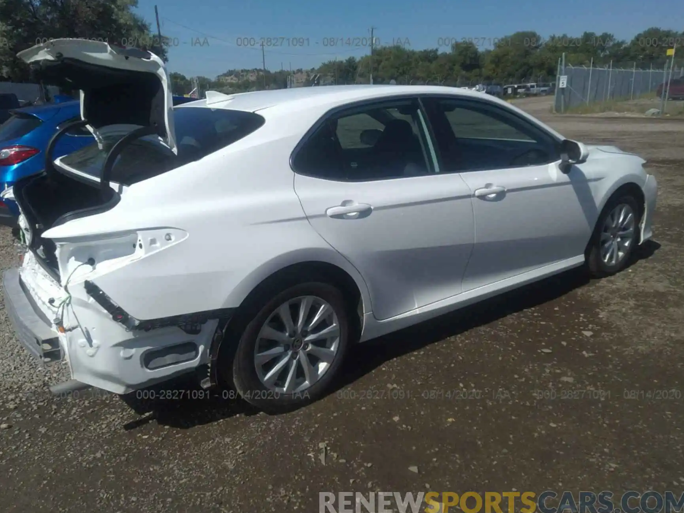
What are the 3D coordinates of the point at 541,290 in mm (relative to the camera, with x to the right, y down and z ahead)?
(1650, 284, 4769)

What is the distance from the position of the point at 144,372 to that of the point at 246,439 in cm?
64

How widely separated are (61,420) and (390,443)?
70.8 inches

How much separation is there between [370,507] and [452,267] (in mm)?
1624

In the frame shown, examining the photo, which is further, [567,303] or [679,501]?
[567,303]

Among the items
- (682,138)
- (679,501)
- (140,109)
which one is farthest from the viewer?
(682,138)

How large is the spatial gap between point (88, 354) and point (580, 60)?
65.7 metres

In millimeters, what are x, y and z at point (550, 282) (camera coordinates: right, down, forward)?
(1787, 223, 4939)

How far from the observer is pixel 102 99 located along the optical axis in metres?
3.33

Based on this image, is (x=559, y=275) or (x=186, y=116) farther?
(x=559, y=275)

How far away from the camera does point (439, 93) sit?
374 centimetres

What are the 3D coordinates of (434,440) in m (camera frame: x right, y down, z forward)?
(0.46, 0.93, 2.90)

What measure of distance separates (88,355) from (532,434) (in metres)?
2.20

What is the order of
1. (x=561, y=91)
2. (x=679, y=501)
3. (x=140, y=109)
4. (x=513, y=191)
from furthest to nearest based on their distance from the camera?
(x=561, y=91) → (x=513, y=191) → (x=140, y=109) → (x=679, y=501)

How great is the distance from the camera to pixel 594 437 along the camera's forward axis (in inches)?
114

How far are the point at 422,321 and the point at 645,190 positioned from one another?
105 inches

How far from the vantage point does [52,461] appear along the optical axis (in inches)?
110

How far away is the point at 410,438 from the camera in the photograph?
292 centimetres

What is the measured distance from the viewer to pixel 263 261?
2799 millimetres

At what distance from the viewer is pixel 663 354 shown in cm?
371

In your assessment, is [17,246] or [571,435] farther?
[17,246]

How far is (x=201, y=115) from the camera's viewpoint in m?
3.39

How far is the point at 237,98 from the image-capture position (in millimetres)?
3697
